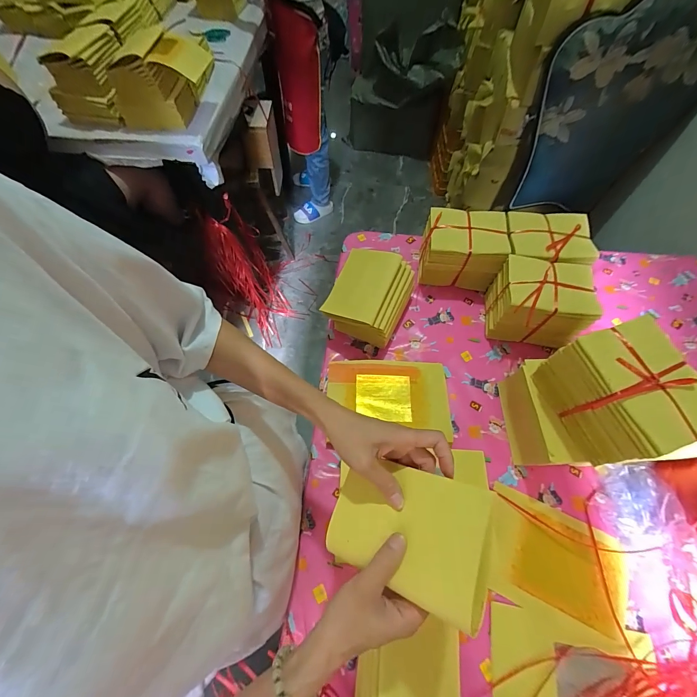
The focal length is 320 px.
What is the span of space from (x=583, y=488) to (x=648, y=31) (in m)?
1.080

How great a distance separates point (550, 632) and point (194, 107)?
1.418m

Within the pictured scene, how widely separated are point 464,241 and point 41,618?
713 millimetres

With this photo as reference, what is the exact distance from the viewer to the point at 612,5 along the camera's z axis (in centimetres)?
81.8

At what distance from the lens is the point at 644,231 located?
1625mm

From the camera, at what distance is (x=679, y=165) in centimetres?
135.9

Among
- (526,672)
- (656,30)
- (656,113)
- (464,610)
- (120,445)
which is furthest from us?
(656,113)

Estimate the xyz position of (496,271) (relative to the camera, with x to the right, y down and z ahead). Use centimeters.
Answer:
(31.1, -16.1, 67.2)

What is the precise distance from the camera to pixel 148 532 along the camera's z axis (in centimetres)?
20.3

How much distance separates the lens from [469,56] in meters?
1.371

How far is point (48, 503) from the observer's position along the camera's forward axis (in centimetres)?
15.2

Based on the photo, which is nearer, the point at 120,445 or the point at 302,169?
the point at 120,445

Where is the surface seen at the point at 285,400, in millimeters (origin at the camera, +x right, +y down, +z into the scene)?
(-71, 58, 364)

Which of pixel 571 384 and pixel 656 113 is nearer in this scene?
pixel 571 384

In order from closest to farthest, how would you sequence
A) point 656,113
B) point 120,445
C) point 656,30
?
point 120,445 → point 656,30 → point 656,113

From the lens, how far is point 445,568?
285 mm

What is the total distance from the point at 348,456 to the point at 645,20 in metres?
1.221

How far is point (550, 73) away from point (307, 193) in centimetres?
140.6

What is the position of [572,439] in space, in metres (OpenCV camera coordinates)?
(0.337, 0.136, 0.481)

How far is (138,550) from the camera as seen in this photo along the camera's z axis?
19.5 cm

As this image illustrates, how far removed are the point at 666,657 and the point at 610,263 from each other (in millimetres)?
735

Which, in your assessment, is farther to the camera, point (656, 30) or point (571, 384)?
point (656, 30)

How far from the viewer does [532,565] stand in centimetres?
51.2
